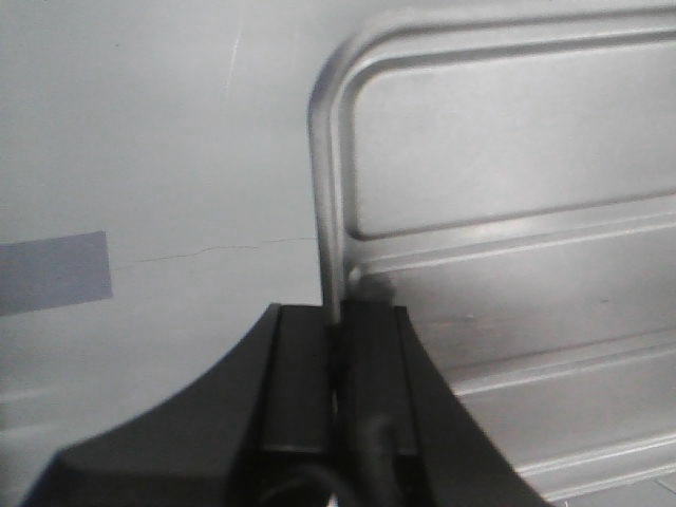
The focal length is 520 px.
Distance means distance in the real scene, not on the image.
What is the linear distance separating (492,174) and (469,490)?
87mm

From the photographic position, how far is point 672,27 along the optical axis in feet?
0.40

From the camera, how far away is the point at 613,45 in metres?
0.12

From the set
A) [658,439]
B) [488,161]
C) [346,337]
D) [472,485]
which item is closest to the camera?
[472,485]

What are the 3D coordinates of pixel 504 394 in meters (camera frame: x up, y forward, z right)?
(-0.047, 0.149, 0.051)

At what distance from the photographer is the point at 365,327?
104 millimetres

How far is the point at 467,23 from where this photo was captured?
11.3cm

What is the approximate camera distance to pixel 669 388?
0.16m

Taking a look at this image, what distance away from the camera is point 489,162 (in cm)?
13.0

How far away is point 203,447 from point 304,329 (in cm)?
4.6

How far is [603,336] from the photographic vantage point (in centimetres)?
15.1

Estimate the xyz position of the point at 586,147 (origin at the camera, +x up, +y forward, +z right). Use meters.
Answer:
(0.021, 0.132, 0.065)

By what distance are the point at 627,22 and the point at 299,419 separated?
0.12m

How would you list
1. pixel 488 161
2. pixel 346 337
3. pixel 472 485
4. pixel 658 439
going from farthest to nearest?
1. pixel 658 439
2. pixel 488 161
3. pixel 346 337
4. pixel 472 485

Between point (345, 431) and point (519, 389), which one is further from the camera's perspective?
point (519, 389)

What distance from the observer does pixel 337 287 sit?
116 millimetres

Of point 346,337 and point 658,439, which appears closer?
point 346,337

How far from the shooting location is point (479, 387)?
148 millimetres

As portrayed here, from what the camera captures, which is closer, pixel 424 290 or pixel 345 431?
pixel 345 431

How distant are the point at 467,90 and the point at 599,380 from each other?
9.7 centimetres

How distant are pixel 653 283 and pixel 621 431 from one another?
0.05 m

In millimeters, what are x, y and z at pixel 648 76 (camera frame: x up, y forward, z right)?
(38, 129, 79)

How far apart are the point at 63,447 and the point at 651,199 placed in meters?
1.13
